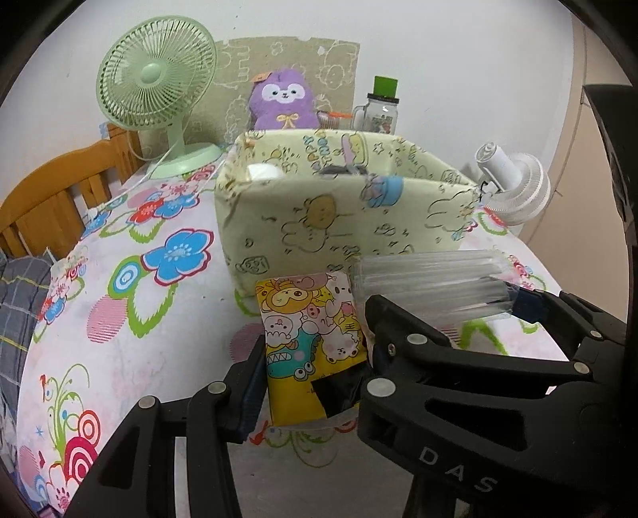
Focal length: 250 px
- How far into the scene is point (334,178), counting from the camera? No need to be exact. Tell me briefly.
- Along the camera's viewing axis, point (334,178) is 13 centimeters out.
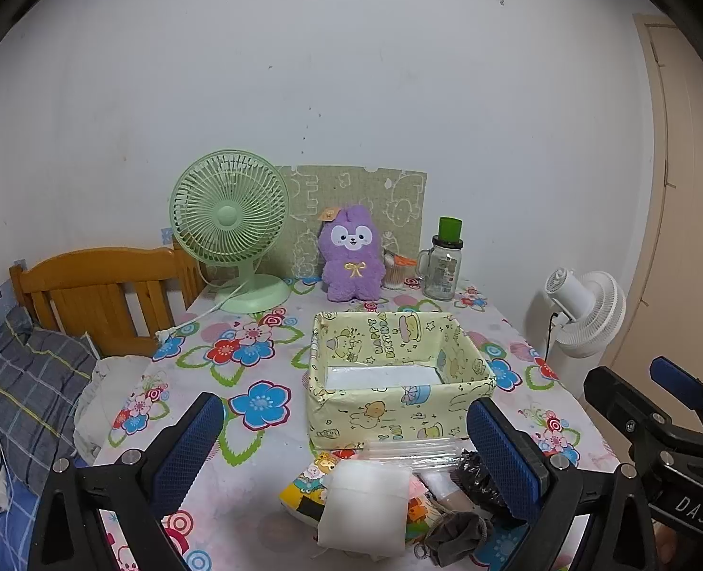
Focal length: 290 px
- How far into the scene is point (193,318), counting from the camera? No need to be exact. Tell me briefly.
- Along the camera's viewing axis, point (193,318) is 54 centimeters out.
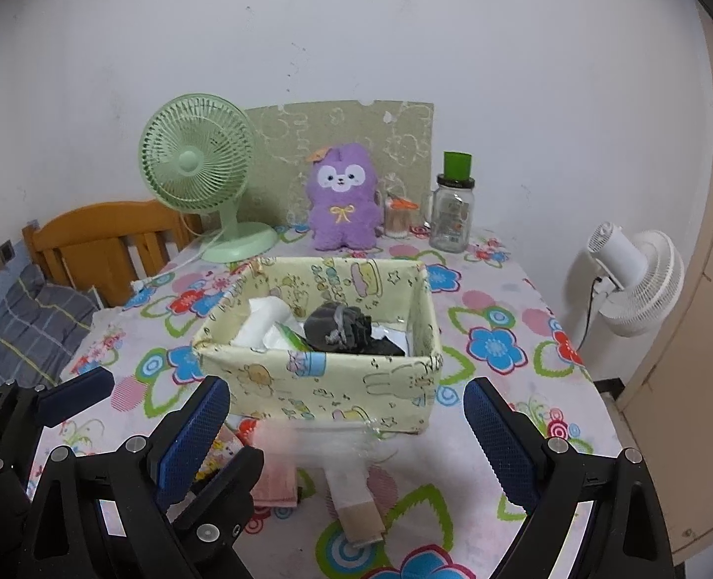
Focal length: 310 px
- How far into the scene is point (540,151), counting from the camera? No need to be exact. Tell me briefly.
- Along the camera's viewing axis, point (540,151) is 56 centimeters out.
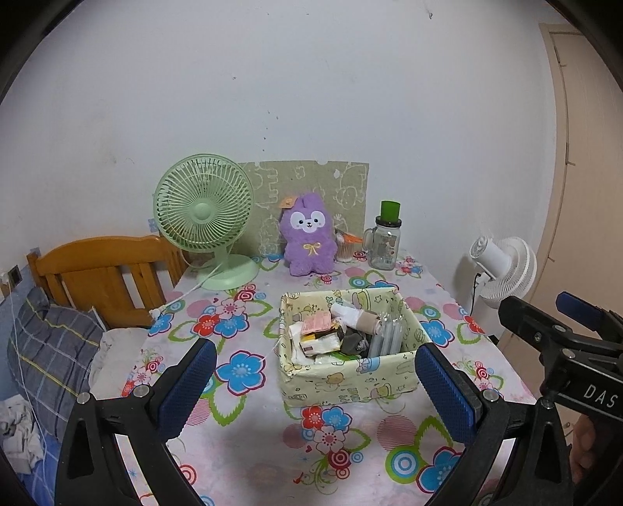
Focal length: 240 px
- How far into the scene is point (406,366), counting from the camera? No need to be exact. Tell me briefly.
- Along the camera's viewing axis, point (406,366) is 27 centimeters out.
